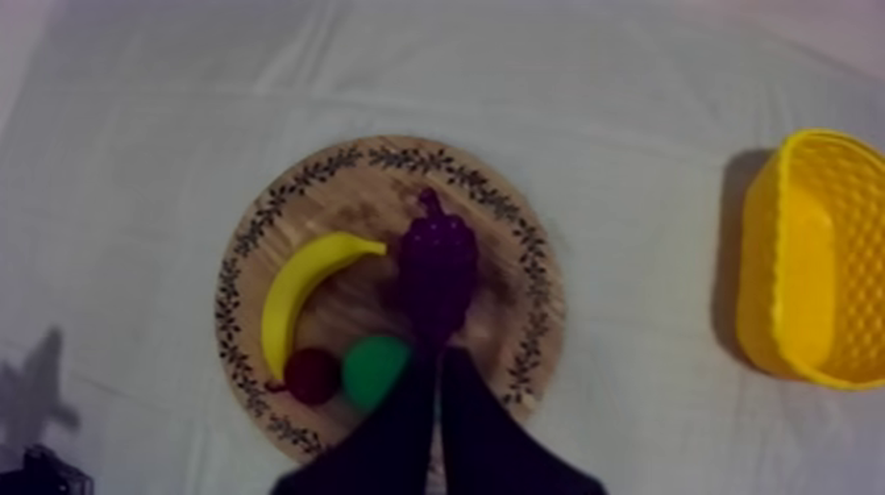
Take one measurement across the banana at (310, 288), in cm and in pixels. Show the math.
True size ≈ 12.2 cm
Endpoints: (262, 349), (353, 236)
Apparent size = √((353 − 262)² + (349 − 236)²) = 145 px
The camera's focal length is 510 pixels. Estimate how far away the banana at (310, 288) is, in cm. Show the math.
Depth = focal length × true size ÷ apparent size = 510 × 12.2 ÷ 145 = 42.9 cm
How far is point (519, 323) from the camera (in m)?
0.417
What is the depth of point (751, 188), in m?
0.411
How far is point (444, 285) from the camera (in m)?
0.385
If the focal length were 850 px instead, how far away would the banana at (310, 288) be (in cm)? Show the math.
Depth = focal length × true size ÷ apparent size = 850 × 12.2 ÷ 145 = 71.5 cm
